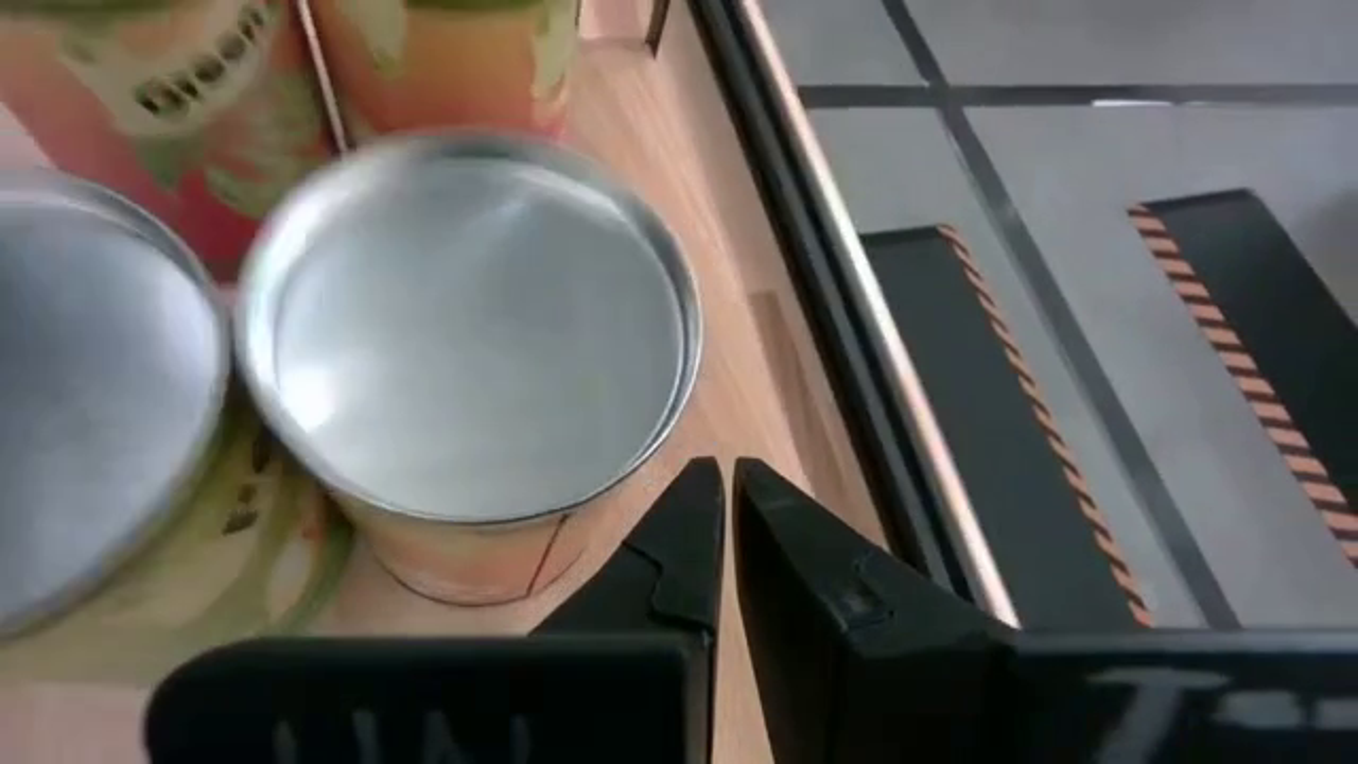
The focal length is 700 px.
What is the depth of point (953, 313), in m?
1.42
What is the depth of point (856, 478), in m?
0.26
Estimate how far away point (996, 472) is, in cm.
127.2
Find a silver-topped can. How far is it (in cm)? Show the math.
Position in the image: (472, 338)
Edges: (240, 330), (697, 330)
Apparent size = 697 - 240 = 457 px
Real size ~ 6.9 cm
Depth = focal length * real size / apparent size = 700 * 6.9 / 457 = 10.6 cm
